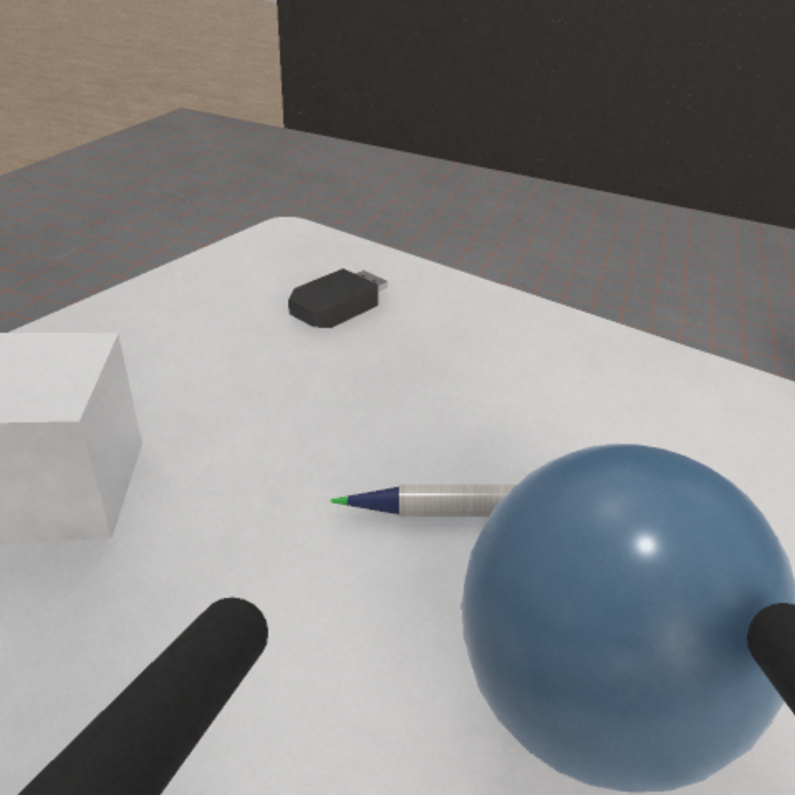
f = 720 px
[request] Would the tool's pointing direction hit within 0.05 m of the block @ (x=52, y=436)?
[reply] no
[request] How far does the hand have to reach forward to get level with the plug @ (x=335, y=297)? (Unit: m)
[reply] 0.174 m
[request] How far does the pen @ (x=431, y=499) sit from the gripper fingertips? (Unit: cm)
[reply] 8.8 cm
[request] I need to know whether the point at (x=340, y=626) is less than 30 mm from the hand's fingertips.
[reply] no
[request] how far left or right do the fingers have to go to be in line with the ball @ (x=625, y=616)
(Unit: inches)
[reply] right by 0.7 in
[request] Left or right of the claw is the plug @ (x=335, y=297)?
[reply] left
